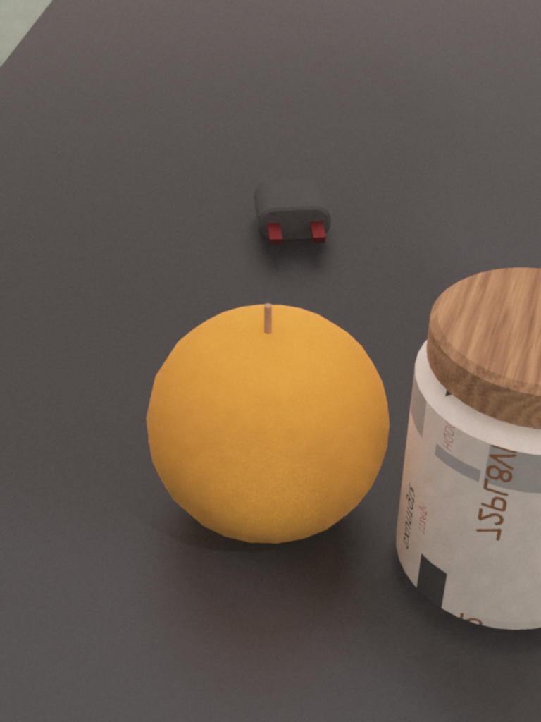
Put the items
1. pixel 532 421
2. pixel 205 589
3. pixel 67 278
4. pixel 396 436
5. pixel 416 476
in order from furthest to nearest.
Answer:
1. pixel 67 278
2. pixel 396 436
3. pixel 205 589
4. pixel 416 476
5. pixel 532 421

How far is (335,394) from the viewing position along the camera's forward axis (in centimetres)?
31.2

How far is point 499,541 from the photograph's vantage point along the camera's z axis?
293mm

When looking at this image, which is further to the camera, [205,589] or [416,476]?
[205,589]

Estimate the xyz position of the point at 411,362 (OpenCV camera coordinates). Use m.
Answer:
(0.062, 0.000, 0.436)

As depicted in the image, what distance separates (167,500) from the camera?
36.8 centimetres

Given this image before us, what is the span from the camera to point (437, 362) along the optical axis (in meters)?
0.28

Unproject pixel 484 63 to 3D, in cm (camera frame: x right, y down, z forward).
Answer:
(15.6, -21.7, 72.5)

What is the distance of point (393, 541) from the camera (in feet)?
1.16

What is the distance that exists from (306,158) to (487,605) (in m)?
0.35

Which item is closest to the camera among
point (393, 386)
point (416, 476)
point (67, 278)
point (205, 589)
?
point (416, 476)

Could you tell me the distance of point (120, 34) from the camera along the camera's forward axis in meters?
0.77

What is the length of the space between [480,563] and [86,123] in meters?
0.44

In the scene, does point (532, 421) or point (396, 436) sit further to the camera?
point (396, 436)

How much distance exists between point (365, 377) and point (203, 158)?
0.31 m

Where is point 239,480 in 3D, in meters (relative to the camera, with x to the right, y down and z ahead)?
(-0.009, 0.037, 0.307)

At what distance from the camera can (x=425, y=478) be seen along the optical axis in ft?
0.99

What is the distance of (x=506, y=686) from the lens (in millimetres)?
305

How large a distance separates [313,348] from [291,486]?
0.146 ft

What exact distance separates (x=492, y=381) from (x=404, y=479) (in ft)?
0.22

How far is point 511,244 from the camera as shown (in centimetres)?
51.8

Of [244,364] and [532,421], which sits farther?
[244,364]

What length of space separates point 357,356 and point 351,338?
12 mm
